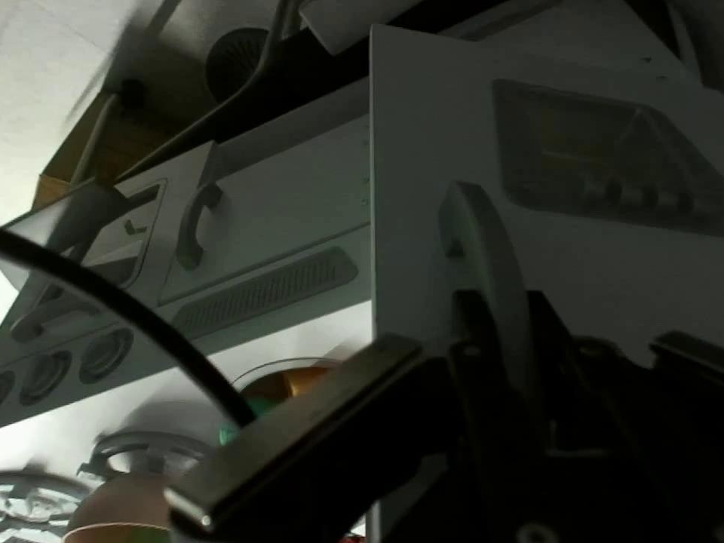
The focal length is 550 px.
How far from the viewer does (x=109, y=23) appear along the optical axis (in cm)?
120.4

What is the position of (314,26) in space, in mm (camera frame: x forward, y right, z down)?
(506, -43, -221)

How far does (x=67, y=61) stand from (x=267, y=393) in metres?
1.114

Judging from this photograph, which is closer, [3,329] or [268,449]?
[268,449]

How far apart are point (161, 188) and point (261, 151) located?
0.152 m

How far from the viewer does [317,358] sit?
1.483 feet

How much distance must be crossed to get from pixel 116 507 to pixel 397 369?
480 mm

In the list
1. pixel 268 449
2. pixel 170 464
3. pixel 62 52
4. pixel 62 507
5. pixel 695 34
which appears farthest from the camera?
pixel 62 52

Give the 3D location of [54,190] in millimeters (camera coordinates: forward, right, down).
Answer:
(1082, -567, -151)

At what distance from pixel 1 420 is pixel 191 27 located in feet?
3.045

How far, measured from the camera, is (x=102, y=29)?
1213 millimetres

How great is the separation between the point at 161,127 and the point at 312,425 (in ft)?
4.438

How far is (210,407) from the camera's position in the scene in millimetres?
508

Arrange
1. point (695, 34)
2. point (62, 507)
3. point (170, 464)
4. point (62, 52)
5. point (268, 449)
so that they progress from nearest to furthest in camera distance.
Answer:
1. point (268, 449)
2. point (695, 34)
3. point (170, 464)
4. point (62, 507)
5. point (62, 52)

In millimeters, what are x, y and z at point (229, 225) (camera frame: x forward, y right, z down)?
(591, -137, -48)

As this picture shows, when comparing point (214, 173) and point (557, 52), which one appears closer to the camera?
point (557, 52)

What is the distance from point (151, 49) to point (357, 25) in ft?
2.960

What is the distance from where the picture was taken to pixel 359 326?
42.5 cm

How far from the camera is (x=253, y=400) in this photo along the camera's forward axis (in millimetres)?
493

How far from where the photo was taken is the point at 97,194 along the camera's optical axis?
0.654 m

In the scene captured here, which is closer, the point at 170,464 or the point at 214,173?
the point at 170,464

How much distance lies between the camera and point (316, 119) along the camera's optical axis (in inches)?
26.31

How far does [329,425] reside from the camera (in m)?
0.102
